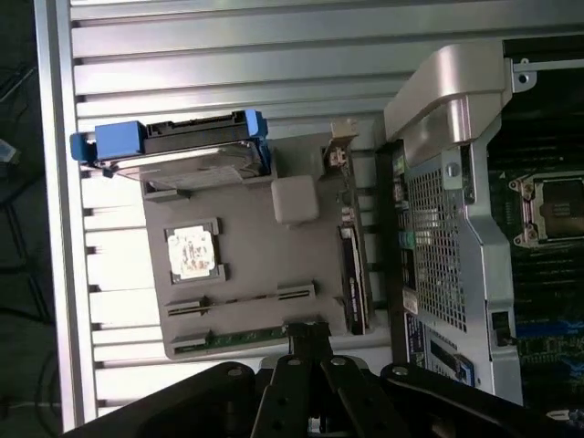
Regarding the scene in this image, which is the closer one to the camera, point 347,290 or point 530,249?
point 347,290

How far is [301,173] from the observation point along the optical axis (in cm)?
36.6

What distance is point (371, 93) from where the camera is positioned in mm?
376

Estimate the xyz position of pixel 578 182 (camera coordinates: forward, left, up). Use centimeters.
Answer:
(35.6, -28.9, 4.2)

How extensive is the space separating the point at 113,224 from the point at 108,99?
0.436ft

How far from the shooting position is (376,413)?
0.259 feet

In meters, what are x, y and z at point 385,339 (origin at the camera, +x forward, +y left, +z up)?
(0.369, -0.097, -0.120)

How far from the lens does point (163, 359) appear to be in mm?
370

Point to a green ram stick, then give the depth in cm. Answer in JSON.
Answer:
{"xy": [239, 337], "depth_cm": 35.4}

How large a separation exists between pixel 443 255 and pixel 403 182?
0.310 ft

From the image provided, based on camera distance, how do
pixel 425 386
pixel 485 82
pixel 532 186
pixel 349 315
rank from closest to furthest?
pixel 425 386
pixel 485 82
pixel 349 315
pixel 532 186

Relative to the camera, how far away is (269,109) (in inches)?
14.77

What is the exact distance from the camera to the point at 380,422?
75 millimetres

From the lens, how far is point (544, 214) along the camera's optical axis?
1.166ft

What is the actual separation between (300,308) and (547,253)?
0.25 m

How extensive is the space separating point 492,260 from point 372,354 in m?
0.20

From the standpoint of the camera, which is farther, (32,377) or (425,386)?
(32,377)

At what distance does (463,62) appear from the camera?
207mm
